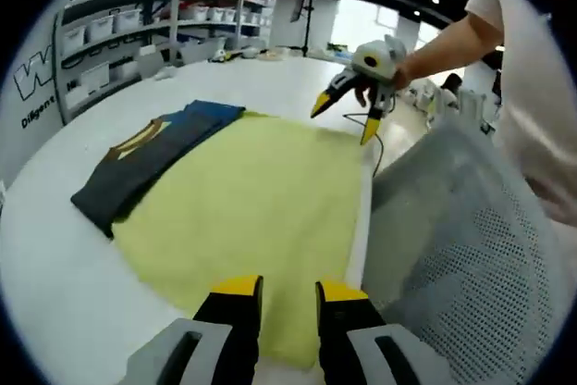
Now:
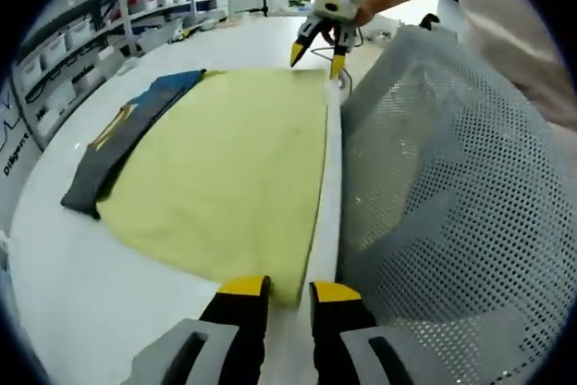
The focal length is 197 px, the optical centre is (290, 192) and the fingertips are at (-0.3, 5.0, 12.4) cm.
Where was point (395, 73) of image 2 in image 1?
[432, 161]
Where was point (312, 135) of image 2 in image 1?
[344, 208]
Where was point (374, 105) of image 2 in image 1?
[404, 189]
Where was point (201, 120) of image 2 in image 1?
[236, 167]
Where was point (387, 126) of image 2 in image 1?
[416, 217]
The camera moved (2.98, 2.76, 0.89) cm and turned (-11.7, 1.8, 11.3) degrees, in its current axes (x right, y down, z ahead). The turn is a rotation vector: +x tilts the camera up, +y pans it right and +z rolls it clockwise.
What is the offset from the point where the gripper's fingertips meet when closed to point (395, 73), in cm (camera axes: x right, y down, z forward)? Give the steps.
Match in image 1: (432, 161)
Lens distortion: too large to triangulate
Estimated depth ~ 17.0 cm
Right of the camera ~ 11.9 cm
Down from the camera ~ -13.6 cm
Offset = (right, down, depth) - fingertips = (11.9, -13.6, 17.0) - (-0.3, 5.0, 12.4) = (12.2, -18.6, 4.6) cm
Would the fingertips close on that exact spot? no
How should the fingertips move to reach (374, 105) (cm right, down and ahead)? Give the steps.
Match in image 1: (404, 189)
Lens distortion: too large to triangulate
Estimated depth ~ 19.9 cm
Right of the camera ~ 9.9 cm
Down from the camera ~ -10.2 cm
Offset = (right, down, depth) - fingertips = (9.9, -10.2, 19.9) - (-0.3, 5.0, 12.4) = (10.2, -15.2, 7.5) cm
Would the fingertips close on that exact spot? no
